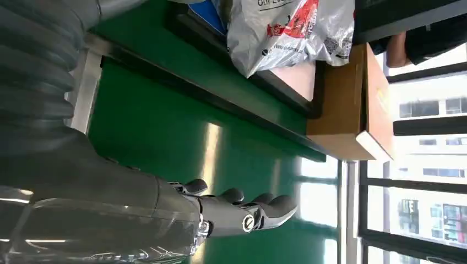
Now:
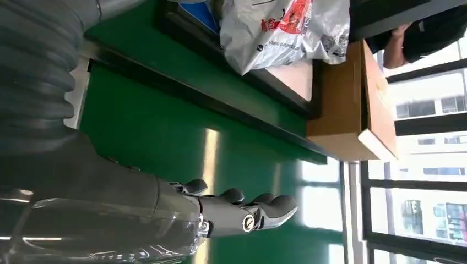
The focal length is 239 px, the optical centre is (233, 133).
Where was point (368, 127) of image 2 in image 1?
[366, 129]
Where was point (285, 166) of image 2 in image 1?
[284, 163]
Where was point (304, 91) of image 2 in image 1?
[306, 91]
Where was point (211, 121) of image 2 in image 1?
[214, 118]
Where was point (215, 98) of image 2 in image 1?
[220, 97]
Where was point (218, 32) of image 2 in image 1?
[226, 34]
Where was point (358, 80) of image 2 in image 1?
[359, 82]
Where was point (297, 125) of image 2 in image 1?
[298, 124]
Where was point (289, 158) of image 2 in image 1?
[289, 156]
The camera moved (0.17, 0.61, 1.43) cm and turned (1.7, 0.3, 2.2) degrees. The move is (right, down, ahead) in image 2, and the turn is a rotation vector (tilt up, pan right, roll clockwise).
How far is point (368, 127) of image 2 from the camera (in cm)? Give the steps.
Same point in image 1: (366, 129)
Lens distortion: small
Corrected for the turn = (366, 129) rotated by (-1.7, -0.3, -2.2) degrees = (364, 131)
Parallax in x = 364 − 368 = -4 px, too small to triangulate
Estimated depth ≈ 39.2 cm
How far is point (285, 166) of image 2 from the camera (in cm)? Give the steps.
Same point in image 1: (284, 163)
Lens distortion: small
Corrected for the turn = (284, 163) rotated by (-1.7, -0.3, -2.2) degrees = (284, 168)
Parallax in y = 168 − 166 = 2 px, too small to triangulate
Estimated depth ≈ 49.2 cm
